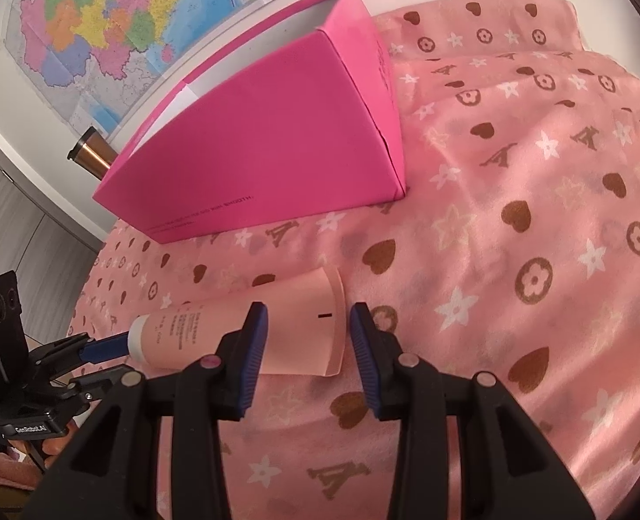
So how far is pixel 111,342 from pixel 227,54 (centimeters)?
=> 36.7 cm
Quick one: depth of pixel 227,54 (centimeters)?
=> 27.2 cm
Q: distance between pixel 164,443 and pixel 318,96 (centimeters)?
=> 23.7 cm
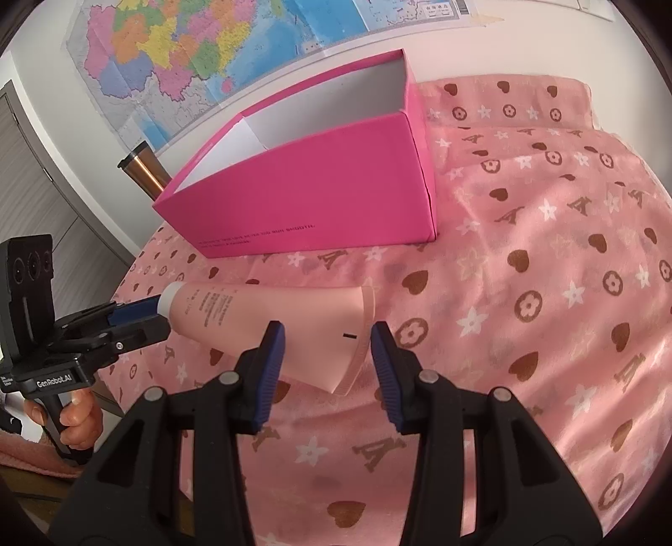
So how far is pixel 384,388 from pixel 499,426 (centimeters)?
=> 4.5 cm
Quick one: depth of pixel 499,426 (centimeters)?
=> 4.9 cm
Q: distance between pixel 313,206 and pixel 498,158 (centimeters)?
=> 19.5 cm
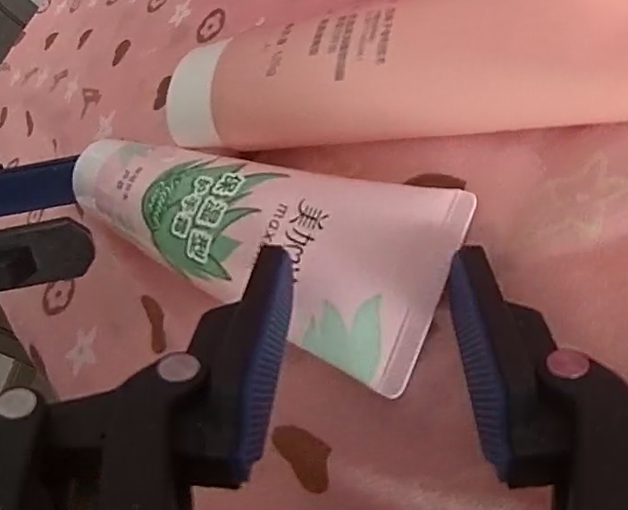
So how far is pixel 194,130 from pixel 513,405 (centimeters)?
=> 13.8 cm
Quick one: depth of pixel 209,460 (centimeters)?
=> 7.5 cm
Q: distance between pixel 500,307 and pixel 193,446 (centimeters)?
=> 5.8 cm
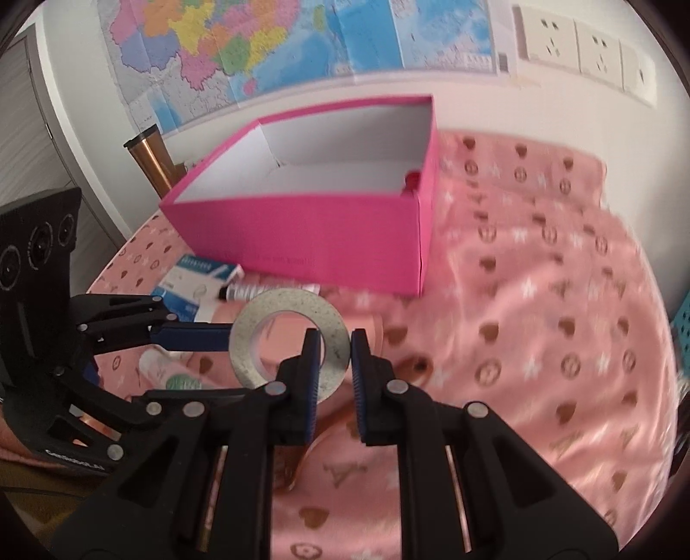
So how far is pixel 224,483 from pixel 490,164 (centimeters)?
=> 41.6 cm
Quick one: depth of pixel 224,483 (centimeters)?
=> 4.1 cm
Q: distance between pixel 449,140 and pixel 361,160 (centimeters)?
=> 14.4 cm
